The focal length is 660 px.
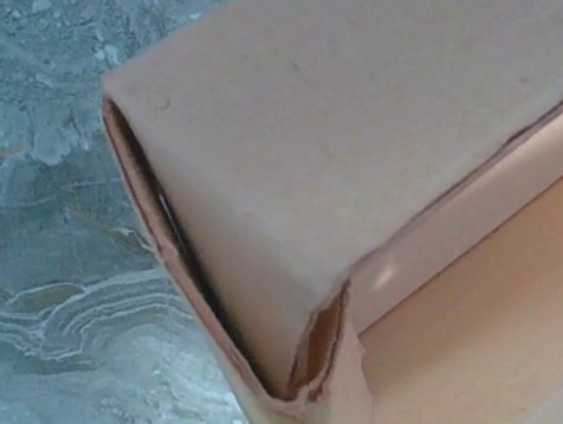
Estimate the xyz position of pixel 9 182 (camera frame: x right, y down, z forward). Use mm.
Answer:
(-64, -7, 156)

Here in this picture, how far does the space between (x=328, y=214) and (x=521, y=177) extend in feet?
0.363

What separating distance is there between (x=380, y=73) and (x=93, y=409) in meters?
0.126

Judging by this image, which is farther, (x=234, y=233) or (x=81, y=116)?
(x=81, y=116)

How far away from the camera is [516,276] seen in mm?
160

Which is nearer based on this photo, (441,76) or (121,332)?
(441,76)

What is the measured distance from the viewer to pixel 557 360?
154 millimetres

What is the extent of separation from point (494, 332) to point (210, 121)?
114 millimetres

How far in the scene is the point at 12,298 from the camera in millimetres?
156

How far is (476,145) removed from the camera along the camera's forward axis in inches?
2.39

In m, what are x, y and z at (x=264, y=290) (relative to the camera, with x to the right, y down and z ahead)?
(-0.002, 0.007, 0.062)

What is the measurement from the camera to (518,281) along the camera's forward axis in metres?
0.160

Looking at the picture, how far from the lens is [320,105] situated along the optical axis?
64 millimetres

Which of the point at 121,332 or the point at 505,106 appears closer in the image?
the point at 505,106

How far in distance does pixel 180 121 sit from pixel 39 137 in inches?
4.15

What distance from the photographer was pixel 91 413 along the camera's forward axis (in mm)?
160

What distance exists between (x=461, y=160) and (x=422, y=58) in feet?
0.039

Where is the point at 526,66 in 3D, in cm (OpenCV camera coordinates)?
(2.4, -1.4, 6.4)

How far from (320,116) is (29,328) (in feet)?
0.392

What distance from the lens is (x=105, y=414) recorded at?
0.160m

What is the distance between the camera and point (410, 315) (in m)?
0.156
